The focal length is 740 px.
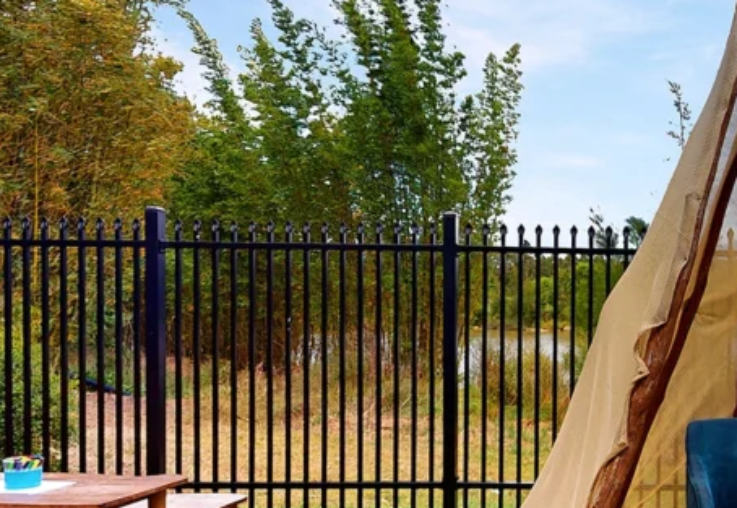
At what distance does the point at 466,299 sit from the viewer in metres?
4.95

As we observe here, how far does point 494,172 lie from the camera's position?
503 inches

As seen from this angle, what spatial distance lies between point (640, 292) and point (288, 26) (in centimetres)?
1291

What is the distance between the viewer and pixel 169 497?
446 cm

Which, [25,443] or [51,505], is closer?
[51,505]

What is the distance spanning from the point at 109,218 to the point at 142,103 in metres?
1.52

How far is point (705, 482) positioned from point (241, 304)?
10.0 metres

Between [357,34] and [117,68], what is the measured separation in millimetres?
4415

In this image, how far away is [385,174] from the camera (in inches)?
506

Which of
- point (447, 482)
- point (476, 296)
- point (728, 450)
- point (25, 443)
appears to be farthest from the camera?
point (476, 296)

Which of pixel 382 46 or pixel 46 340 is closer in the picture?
pixel 46 340

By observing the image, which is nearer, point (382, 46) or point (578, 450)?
point (578, 450)

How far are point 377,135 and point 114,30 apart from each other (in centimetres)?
425

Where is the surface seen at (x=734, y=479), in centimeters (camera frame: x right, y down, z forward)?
(181, 112, 328)

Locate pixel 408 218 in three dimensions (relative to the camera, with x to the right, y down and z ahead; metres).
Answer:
(0.77, -0.58, 12.68)

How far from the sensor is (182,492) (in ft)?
17.1

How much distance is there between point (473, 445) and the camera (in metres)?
9.18

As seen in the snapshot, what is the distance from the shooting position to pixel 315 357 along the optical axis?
39.3 ft

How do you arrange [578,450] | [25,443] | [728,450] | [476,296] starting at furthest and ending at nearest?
1. [476,296]
2. [25,443]
3. [728,450]
4. [578,450]

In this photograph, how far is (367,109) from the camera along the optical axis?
42.4 ft

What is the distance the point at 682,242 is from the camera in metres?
1.99

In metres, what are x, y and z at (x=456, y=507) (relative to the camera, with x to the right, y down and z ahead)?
(0.66, 1.85, 5.23)

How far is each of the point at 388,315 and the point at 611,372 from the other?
907 centimetres
